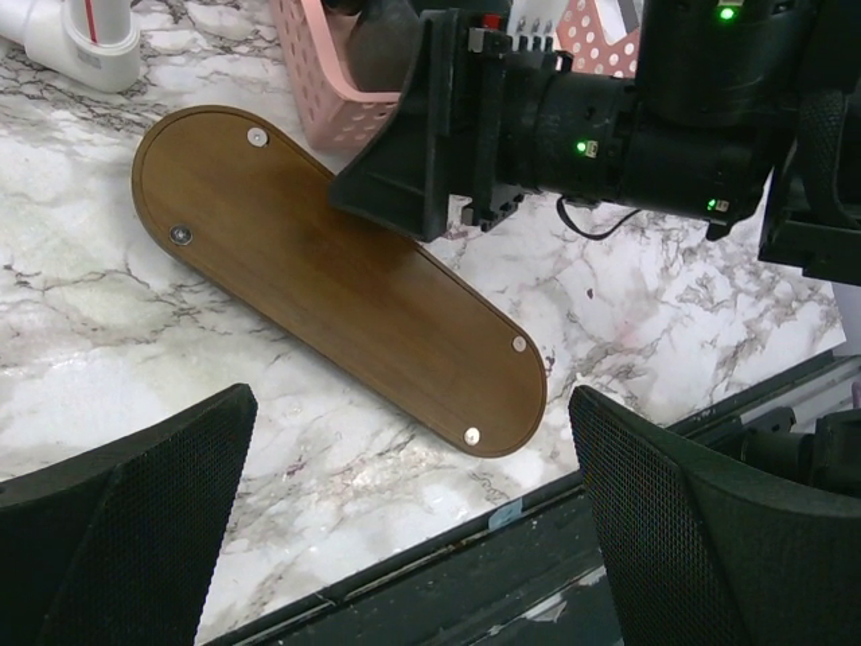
Input: How far to the side of the end effector does the basket near x=342, y=117 lie?
Output: left: 48 millimeters
Input: How far to the side of the end effector does the white pipe near x=43, y=26 lie?
Output: left: 189 millimeters
Input: how far till the fingertips are even with the basket near x=342, y=117
Output: 214 millimeters
Input: Along the tool's pointing axis, how far past the tip is the white pipe near x=43, y=26?
Output: 203 millimeters
